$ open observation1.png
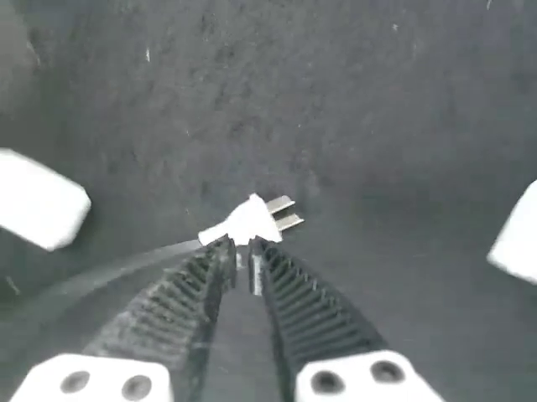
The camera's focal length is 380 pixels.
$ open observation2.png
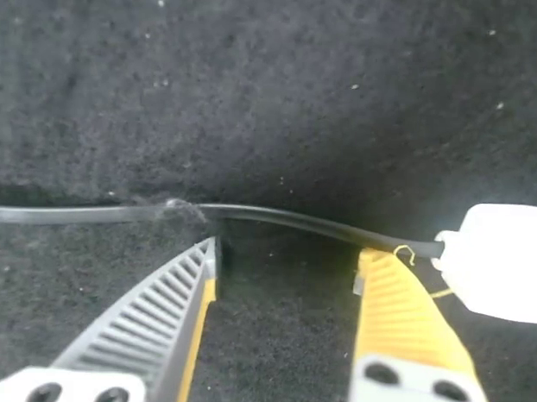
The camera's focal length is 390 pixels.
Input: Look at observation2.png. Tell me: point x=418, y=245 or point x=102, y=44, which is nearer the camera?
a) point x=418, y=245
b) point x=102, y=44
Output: b)
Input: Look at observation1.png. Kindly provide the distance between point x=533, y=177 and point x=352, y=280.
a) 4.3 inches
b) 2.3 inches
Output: a)
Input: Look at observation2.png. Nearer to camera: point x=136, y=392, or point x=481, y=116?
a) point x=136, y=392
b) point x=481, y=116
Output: a)
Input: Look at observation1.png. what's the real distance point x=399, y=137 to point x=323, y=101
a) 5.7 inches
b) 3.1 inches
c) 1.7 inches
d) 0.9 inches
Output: c)
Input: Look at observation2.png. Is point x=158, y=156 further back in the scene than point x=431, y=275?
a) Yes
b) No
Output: b)
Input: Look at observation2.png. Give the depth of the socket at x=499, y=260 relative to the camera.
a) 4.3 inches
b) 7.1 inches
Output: a)
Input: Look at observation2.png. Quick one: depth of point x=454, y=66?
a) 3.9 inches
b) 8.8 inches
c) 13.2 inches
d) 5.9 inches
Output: a)
